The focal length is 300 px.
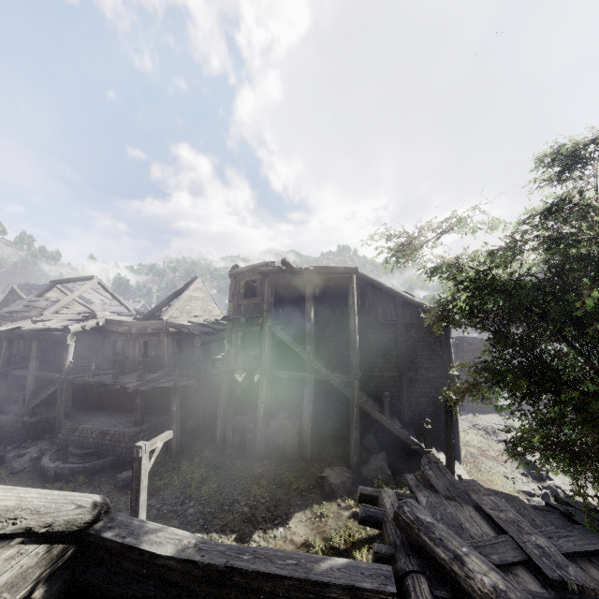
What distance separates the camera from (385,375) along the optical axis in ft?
54.9

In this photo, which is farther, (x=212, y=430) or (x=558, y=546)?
(x=212, y=430)

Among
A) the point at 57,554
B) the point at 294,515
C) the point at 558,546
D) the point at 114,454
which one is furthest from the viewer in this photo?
the point at 114,454

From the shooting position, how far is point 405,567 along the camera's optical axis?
3.65m

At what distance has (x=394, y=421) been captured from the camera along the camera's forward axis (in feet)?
49.9

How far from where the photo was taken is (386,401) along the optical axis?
1464 cm

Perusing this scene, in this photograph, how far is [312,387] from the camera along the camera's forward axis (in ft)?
50.1

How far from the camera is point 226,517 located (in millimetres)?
11617

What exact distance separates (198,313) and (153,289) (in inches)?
1854

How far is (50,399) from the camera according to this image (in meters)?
18.5

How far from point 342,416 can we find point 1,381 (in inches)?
799

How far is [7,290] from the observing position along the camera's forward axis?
105ft

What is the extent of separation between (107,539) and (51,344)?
21.5m

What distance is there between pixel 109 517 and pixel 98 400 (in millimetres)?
18027

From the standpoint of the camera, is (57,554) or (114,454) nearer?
(57,554)

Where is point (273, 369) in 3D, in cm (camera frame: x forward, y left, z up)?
(1653, 142, -385)

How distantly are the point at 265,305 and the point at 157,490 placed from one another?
31.5ft

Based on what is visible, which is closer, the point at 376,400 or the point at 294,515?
the point at 294,515

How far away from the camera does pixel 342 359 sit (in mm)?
17375

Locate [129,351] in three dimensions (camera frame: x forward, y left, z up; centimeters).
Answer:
(1883, 1068, -327)

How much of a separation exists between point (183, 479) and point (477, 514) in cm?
1271

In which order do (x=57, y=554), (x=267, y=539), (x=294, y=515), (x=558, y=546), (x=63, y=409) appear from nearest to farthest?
(x=57, y=554), (x=558, y=546), (x=267, y=539), (x=294, y=515), (x=63, y=409)

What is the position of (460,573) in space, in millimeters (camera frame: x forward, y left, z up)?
(3279, -1768, -2997)
